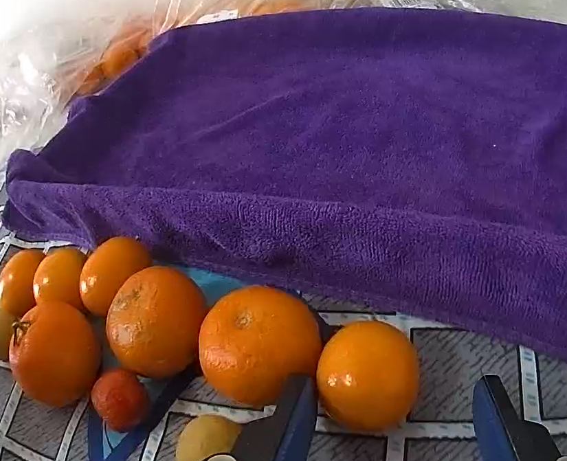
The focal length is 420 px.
Prompt: What depth would a depth sensor at the camera report for pixel (407, 292)? [cm] Return JSON.
Response: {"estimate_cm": 13.4}

Prompt: Looking at this photo, what's the depth of pixel (421, 170)? [cm] Return JSON.
Response: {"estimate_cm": 18.2}

Prompt: What is the direct line distance between pixel (312, 327) and pixel (477, 185)? [cm] Return JSON.
Response: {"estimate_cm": 9.7}

Prompt: Determine whether pixel (493, 415) or pixel (477, 185) is closer to the camera. Return JSON.
Response: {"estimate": "pixel (493, 415)"}

Prompt: For this photo, is pixel (203, 318) or pixel (460, 73) closer to the camera? Return JSON.
Response: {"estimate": "pixel (203, 318)"}

Prompt: Check: pixel (312, 327) nearer than 5.8cm to camera? Return JSON.
Response: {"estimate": false}

